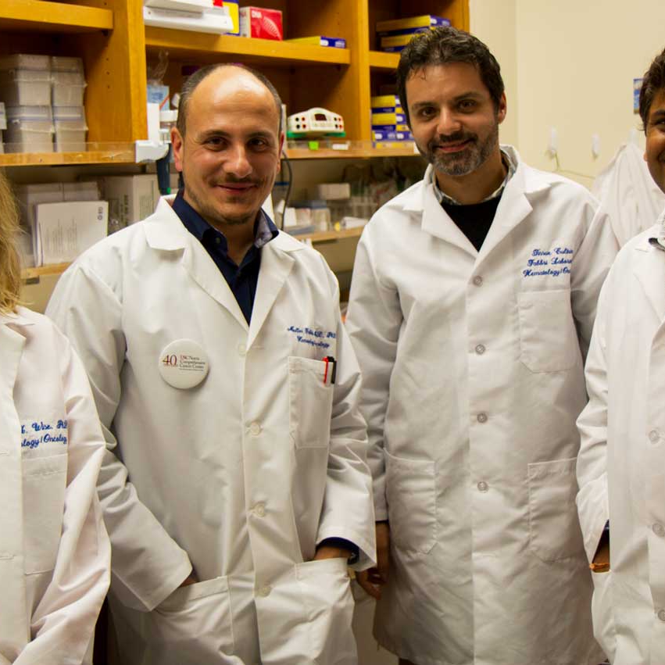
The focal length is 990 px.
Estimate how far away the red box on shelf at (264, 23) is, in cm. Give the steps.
Edges: (239, 20), (283, 26)
Actual size ≈ 13.6 cm
Size in pixels = √((283 - 239)² + (26 - 20)²) = 44 px
Depth = focal length × actual size / size in pixels = 990 × 13.6 / 44 = 306.0 cm
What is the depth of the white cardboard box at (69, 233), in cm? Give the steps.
Edges: (32, 233), (108, 233)
Actual size ≈ 19.0 cm
Size in pixels = 108 - 32 = 76 px
Depth = focal length × actual size / size in pixels = 990 × 19.0 / 76 = 247.5 cm
